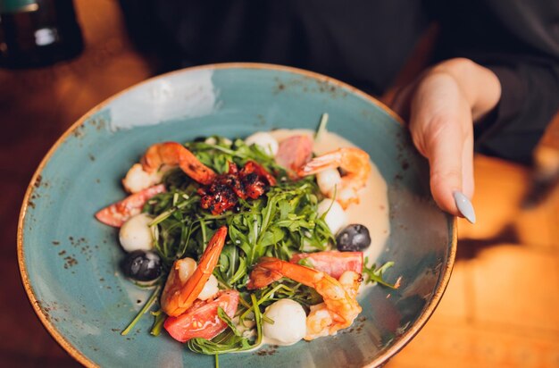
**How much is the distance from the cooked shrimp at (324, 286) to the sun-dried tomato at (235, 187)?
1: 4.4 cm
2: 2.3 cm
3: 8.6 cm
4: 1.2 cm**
3

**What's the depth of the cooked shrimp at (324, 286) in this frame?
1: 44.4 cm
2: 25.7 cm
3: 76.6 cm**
1

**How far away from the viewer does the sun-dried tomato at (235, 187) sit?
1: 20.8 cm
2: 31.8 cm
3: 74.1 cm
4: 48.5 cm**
4

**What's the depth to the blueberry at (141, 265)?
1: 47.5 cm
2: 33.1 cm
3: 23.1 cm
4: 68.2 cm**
1

